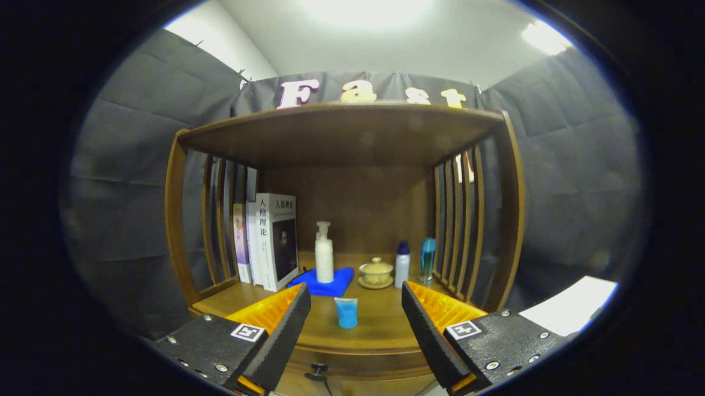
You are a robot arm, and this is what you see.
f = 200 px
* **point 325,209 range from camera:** 22.0 inches
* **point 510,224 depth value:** 7.5 inches
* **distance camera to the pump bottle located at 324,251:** 17.6 inches
